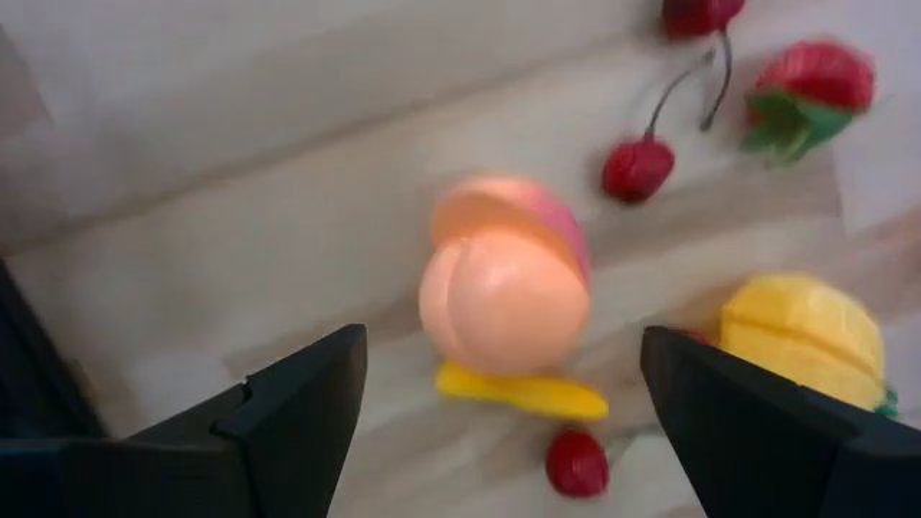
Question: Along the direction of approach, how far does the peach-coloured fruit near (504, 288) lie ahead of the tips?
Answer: ~0.7 inches.

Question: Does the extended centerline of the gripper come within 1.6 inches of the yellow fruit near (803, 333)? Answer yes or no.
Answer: No.

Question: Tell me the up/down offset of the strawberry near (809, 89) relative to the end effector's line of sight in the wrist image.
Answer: 2.3 inches up.

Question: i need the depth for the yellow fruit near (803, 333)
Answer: ~5.7 inches.

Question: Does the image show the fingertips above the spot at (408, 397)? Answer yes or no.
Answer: Yes.

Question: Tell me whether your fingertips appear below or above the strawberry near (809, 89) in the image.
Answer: Below.

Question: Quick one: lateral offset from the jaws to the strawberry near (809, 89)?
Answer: 3.8 inches right.

